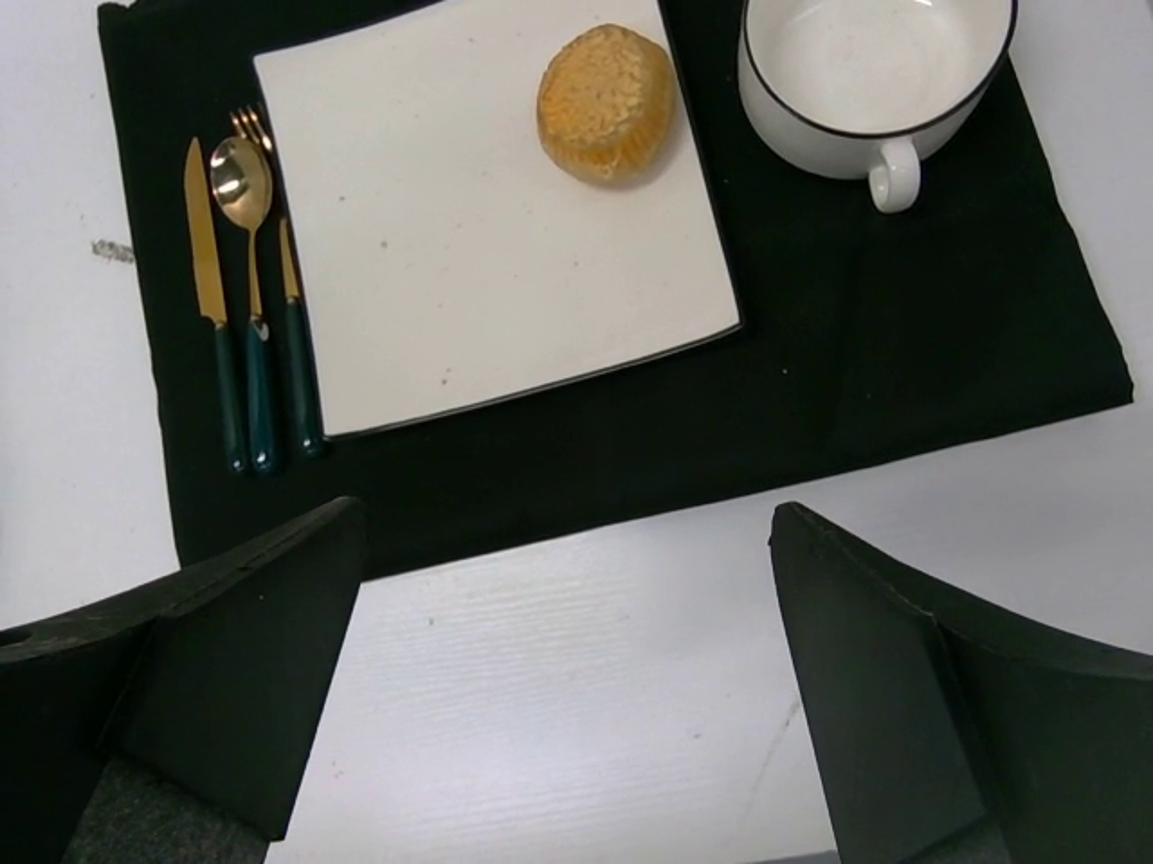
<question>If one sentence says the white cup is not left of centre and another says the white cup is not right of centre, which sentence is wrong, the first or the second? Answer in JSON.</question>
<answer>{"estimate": "the second"}</answer>
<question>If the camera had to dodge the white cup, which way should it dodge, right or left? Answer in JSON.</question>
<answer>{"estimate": "left"}</answer>
